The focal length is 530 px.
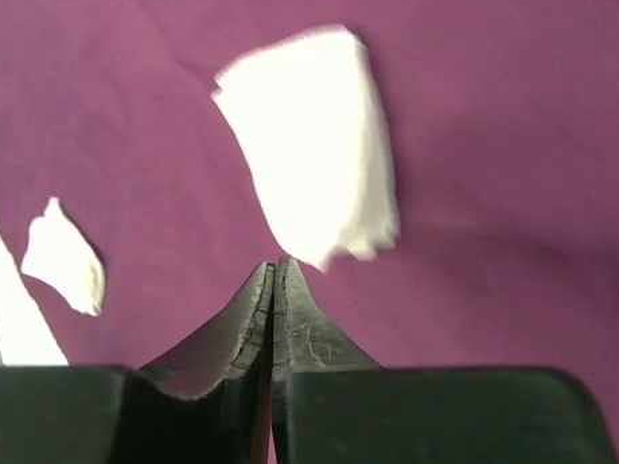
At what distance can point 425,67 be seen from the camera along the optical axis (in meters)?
0.154

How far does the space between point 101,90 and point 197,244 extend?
0.101m

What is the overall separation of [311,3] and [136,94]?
0.122 meters

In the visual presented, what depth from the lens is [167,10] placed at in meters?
0.224

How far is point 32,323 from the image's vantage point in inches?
18.63

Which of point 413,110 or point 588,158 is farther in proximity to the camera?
point 413,110

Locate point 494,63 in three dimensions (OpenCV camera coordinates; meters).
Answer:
(0.050, -0.045, 0.141)

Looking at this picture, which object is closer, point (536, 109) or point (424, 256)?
point (536, 109)

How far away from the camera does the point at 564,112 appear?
13.3cm

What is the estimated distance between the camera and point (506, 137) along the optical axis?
145mm

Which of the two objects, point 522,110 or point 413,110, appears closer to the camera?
point 522,110

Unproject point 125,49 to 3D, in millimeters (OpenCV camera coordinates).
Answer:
(-90, -90, 254)

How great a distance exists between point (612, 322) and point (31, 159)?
0.365 m

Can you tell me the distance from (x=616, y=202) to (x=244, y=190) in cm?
13.9

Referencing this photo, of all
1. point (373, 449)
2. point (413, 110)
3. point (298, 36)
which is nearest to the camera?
point (373, 449)

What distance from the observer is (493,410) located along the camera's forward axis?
33mm

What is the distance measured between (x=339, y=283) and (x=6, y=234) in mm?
362

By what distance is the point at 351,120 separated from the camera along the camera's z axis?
16.7 cm

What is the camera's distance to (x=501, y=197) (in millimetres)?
151

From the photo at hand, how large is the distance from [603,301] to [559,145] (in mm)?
43

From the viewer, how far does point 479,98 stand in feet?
0.481

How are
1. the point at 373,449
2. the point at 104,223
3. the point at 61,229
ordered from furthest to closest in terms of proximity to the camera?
the point at 61,229
the point at 104,223
the point at 373,449

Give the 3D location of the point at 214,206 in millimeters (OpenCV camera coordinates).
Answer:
(-43, -12, 241)
